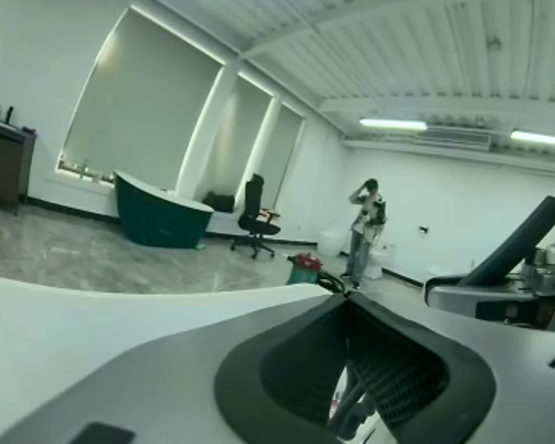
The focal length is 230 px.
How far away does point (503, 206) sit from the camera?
293.3 cm

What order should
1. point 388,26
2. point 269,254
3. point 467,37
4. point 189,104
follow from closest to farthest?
point 467,37 < point 388,26 < point 189,104 < point 269,254

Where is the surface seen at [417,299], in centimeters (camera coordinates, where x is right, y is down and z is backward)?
(228.9, 143.5, -345.3)

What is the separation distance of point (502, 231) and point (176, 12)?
659.9cm

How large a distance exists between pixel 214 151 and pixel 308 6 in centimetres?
263.2

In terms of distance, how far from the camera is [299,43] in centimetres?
266.2

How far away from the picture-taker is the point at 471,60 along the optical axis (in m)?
1.563

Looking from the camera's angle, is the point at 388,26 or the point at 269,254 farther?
the point at 269,254

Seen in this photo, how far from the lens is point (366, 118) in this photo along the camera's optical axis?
3.901 meters

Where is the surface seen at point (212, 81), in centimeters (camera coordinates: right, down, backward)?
(-118.0, -225.5, -342.1)

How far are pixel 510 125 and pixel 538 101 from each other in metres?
0.921

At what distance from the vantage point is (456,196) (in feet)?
11.857

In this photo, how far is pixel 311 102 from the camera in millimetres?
4151

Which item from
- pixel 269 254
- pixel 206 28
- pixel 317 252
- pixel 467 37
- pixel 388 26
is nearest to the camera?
pixel 467 37

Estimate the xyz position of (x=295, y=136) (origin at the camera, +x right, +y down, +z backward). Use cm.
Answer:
(32.9, -180.8, -466.8)

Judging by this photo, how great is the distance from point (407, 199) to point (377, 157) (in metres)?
1.268

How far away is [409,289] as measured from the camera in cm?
390.1

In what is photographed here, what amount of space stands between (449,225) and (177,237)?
4665 millimetres

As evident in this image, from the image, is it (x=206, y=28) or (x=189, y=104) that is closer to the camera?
(x=206, y=28)

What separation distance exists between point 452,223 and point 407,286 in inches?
60.47

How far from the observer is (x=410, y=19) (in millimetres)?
1481

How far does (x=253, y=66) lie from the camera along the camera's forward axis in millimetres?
3610

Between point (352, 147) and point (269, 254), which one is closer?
point (269, 254)
